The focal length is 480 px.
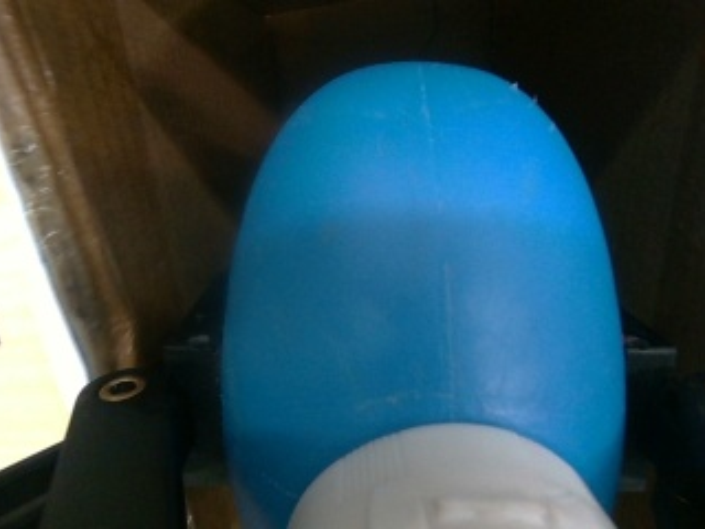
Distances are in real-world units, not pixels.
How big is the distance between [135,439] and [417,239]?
4.6 centimetres

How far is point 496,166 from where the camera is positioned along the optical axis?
70 millimetres

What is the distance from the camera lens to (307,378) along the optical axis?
2.59 inches

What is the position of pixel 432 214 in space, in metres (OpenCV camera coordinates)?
(0.011, -0.007, 0.067)

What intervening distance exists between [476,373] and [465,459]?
12 mm

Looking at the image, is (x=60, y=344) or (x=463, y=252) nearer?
(x=463, y=252)

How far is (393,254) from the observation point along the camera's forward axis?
2.59 inches

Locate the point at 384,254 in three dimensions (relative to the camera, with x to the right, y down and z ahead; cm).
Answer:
(0.4, -0.1, 6.6)

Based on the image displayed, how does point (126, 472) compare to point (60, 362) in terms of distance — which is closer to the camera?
point (126, 472)

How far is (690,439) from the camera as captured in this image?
6.6cm

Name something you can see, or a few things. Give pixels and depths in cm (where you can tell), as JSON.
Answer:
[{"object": "blue plastic bottle", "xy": [421, 254], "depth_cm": 6.6}, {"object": "white cap", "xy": [454, 490]}]

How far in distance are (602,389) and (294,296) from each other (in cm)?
4.6

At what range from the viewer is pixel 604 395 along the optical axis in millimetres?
69

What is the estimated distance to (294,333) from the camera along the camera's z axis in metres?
0.07

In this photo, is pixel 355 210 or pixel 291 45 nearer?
pixel 355 210

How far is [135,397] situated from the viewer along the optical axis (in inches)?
2.71

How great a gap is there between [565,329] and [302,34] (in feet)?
0.82

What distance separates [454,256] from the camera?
2.58 inches
